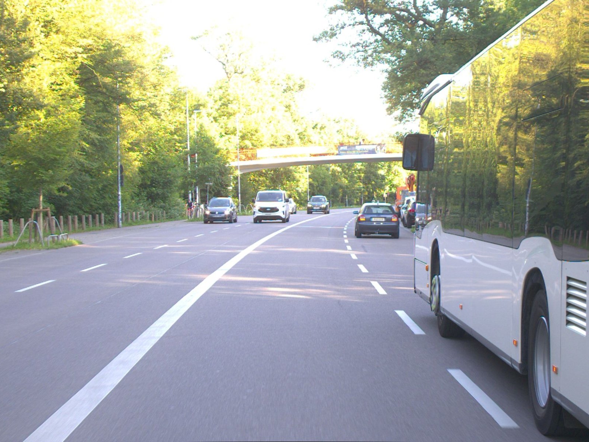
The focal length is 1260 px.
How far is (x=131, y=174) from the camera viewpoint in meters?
72.3

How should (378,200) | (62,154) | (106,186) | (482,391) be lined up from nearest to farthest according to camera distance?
(482,391) < (62,154) < (378,200) < (106,186)

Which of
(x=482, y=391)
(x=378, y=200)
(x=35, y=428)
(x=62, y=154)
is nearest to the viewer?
(x=35, y=428)

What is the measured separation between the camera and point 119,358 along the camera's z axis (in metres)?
12.1

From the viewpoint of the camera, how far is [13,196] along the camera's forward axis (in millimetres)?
55602

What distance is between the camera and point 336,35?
185ft

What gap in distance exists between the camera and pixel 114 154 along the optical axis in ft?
229

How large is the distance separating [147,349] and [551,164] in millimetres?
5775

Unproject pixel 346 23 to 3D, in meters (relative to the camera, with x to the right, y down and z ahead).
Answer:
(2.30, -8.69, 55.85)

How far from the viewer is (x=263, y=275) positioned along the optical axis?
2444 cm

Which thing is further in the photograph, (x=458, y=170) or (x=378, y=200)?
(x=378, y=200)

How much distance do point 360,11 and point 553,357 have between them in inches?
1897

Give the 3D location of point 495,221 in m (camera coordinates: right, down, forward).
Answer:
(1.72, 0.00, 10.82)

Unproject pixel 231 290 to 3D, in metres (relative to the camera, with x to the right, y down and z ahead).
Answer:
(-1.02, 1.12, 20.34)

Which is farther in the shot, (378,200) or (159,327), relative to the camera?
(378,200)

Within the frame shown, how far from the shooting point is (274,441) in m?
7.99

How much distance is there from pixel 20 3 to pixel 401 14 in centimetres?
2231

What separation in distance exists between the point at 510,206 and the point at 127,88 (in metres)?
58.0

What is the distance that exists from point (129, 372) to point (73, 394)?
1.27 meters

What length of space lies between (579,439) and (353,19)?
4960 cm

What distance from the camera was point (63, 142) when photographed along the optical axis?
133ft

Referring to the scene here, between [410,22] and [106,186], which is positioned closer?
[410,22]

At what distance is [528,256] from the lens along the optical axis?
350 inches
